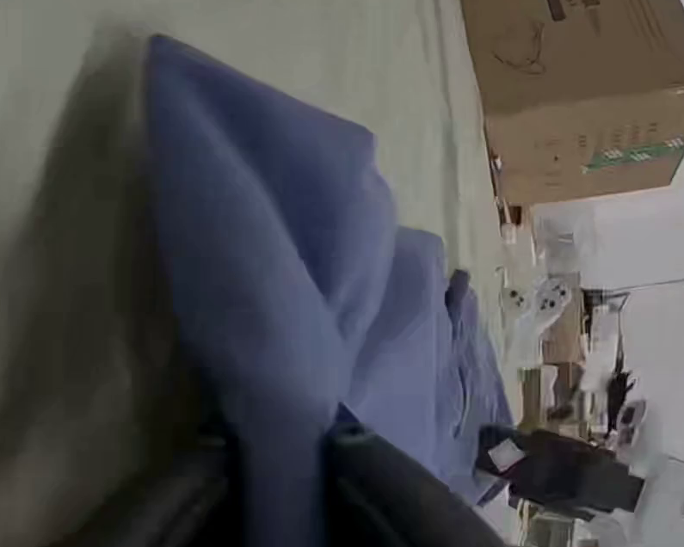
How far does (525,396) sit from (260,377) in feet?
4.200

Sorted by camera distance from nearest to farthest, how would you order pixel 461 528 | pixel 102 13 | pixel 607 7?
pixel 461 528, pixel 102 13, pixel 607 7

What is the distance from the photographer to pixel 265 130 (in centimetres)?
10.7

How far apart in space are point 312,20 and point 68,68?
0.452 feet

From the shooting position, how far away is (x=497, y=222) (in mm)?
898

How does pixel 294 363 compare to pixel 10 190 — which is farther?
pixel 294 363

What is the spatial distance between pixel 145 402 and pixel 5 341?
3.7 cm

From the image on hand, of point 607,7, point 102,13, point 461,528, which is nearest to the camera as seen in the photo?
point 461,528

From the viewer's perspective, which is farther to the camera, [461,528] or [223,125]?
[223,125]

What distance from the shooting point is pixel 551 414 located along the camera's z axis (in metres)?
1.658

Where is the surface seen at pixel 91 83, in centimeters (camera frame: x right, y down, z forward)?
(-5.3, -4.0, 8.9)

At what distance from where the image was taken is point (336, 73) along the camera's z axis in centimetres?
21.5

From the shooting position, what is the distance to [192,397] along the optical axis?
0.114 meters

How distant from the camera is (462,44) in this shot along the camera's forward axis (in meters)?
0.757

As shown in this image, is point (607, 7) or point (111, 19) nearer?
point (111, 19)

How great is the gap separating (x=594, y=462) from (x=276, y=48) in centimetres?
31.9

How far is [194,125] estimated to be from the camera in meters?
0.094

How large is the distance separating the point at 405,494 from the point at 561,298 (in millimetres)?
1007

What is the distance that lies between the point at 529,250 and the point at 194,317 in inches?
38.88

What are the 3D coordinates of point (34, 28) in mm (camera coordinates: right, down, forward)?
(-60, -47, 75)

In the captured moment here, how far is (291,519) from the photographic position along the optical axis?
0.277ft

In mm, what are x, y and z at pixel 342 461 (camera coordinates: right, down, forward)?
(1, 34, 86)

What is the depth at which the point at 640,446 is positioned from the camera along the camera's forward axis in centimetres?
30.2
